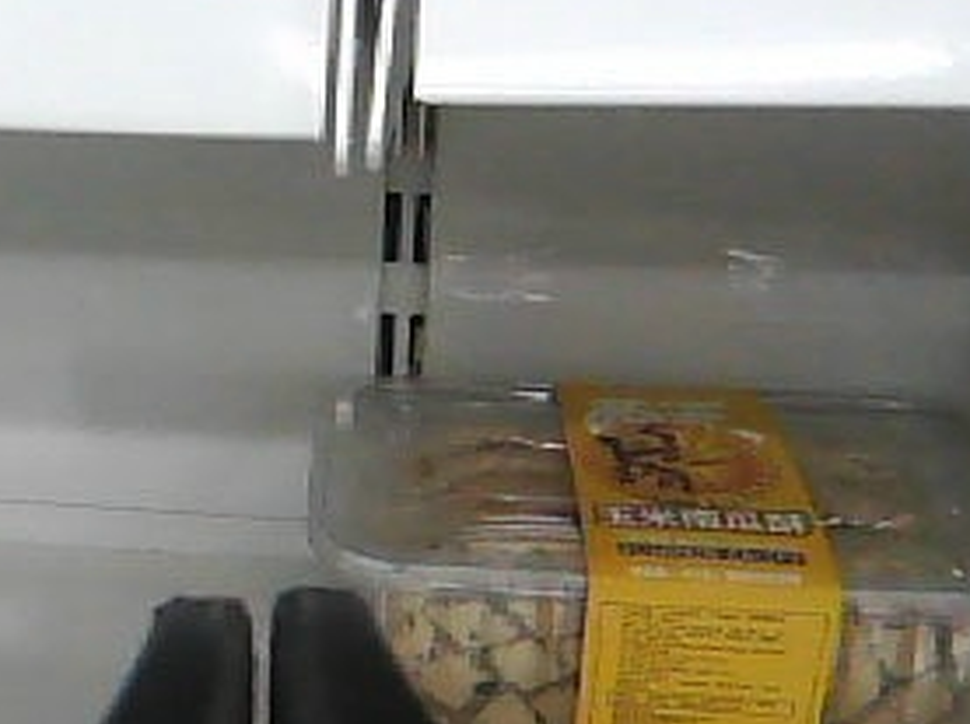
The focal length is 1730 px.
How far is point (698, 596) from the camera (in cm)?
51.3
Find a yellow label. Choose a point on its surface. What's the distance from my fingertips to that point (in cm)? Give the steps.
Where the fingertips would meet: at (255, 718), depth ≈ 12.0 cm
Yellow label: at (716, 589), depth ≈ 51.2 cm
Ahead = object depth − fingertip depth = 51.2 − 12.0 = 39.2 cm
Right of the fingertips ≈ 13.5 cm
Down from the fingertips ≈ 6.0 cm
Total distance = √(ahead² + right² + down²) = √(39.2² + 13.5² + 6.0²) = 41.9 cm
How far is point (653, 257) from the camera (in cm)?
65.1
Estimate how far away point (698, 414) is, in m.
0.614
